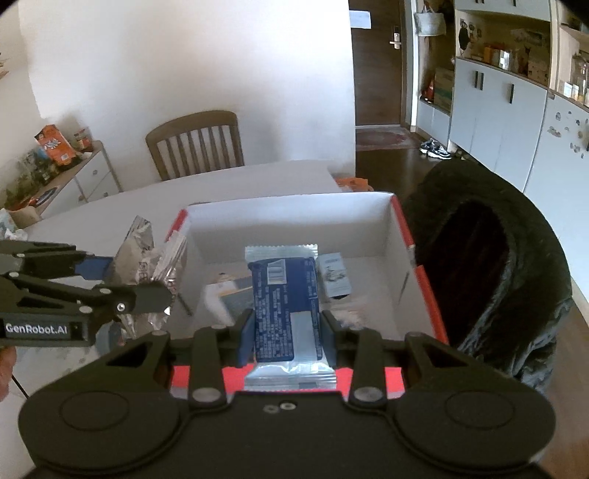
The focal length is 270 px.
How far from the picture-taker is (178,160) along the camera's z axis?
1.24m

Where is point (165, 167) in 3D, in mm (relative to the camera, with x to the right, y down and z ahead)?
(-607, -417, 1216)

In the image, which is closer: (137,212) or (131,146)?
(137,212)

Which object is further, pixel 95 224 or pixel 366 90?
pixel 366 90

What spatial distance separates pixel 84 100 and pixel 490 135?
8.569 ft

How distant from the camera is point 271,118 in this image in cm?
118.6

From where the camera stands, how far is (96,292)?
0.12 m

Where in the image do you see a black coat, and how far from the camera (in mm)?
(490, 265), 490 mm

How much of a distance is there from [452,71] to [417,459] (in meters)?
2.70

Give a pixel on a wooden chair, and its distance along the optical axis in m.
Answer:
(195, 142), 1.214 m

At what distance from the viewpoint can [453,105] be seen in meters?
1.85

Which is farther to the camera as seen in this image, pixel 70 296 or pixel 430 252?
pixel 430 252

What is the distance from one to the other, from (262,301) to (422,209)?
615 mm

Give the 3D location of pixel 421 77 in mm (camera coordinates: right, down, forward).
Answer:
(1390, -1818, 2196)

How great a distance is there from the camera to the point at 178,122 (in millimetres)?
1090

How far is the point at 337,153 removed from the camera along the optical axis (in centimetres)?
134.4

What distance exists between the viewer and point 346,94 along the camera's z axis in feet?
3.69

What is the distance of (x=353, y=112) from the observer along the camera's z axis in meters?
1.19

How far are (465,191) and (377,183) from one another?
5.066ft
